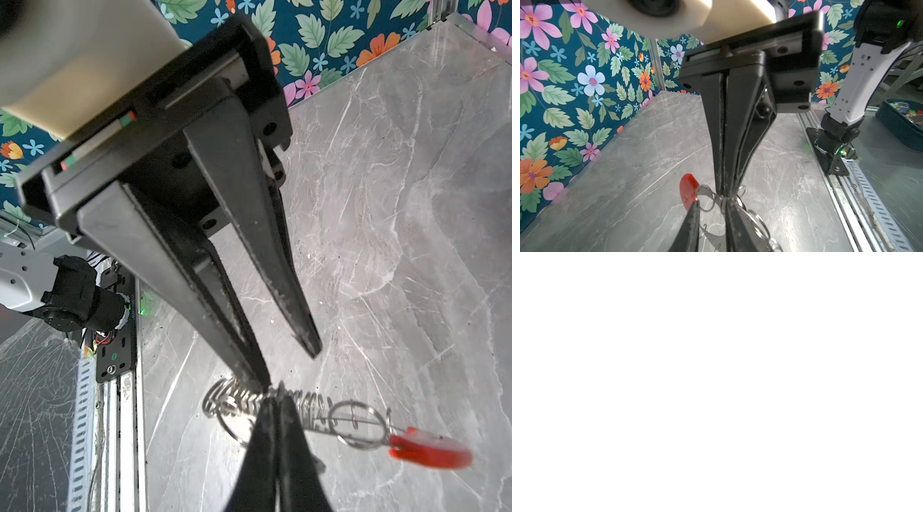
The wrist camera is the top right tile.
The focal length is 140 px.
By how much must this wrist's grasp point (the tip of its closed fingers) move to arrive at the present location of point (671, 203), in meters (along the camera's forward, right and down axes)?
(0.272, -0.108, 0.133)

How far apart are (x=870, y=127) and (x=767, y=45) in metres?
0.816

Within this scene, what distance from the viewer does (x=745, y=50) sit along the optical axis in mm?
96

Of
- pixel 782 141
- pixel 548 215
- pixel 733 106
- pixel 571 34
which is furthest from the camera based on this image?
pixel 782 141

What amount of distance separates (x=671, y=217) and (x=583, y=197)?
0.794ft

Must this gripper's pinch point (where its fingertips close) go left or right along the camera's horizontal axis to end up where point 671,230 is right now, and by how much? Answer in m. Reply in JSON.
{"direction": "left", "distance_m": 0.095}

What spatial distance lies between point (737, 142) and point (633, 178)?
0.425 metres

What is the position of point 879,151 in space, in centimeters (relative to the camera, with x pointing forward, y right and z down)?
(50.7, 59.8, 7.8)

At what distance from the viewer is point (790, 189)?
0.401m

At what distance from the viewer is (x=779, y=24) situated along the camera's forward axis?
0.275ft

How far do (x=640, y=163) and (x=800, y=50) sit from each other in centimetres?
48.2

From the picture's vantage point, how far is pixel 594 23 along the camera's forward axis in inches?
16.93

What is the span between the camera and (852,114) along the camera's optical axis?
366mm

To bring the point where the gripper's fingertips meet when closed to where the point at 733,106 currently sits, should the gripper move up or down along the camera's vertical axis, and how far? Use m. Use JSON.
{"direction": "up", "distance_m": 0.064}

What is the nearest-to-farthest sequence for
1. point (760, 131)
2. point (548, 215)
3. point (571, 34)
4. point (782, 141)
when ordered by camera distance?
point (760, 131)
point (548, 215)
point (571, 34)
point (782, 141)

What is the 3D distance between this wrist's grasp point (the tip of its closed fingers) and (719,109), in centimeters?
6.3

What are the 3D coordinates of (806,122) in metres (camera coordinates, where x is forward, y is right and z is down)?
(0.622, 0.414, -0.021)

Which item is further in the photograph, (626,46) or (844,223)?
(626,46)

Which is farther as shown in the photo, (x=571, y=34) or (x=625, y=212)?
(x=571, y=34)

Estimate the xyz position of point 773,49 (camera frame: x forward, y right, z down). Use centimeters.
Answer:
(8.9, 3.7, -4.6)

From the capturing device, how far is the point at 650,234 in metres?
0.318

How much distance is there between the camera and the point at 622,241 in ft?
1.009

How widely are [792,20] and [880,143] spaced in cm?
75.5

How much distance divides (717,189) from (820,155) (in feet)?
1.740

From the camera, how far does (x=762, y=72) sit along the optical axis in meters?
0.083

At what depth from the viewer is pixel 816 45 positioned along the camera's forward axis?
0.263 feet

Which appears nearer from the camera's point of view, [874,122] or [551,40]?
[551,40]
